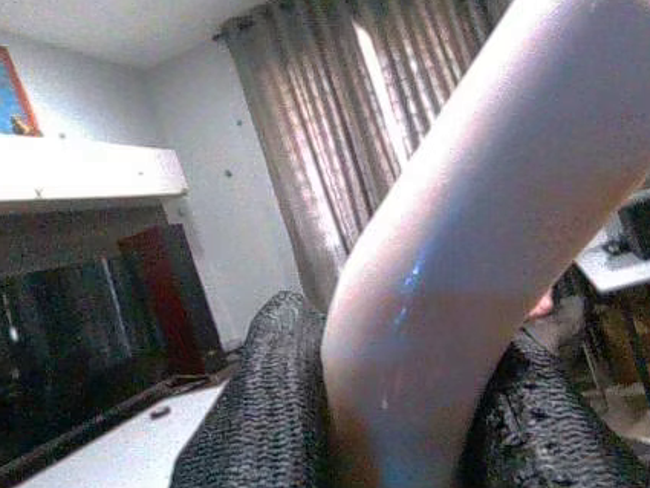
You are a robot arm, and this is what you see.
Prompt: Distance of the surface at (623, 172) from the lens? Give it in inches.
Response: 2.6 inches

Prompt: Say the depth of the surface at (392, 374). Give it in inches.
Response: 2.7 inches

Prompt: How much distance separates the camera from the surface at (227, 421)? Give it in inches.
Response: 2.5 inches

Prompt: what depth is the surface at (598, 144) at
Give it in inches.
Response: 2.6 inches

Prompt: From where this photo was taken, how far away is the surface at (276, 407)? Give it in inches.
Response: 2.5 inches

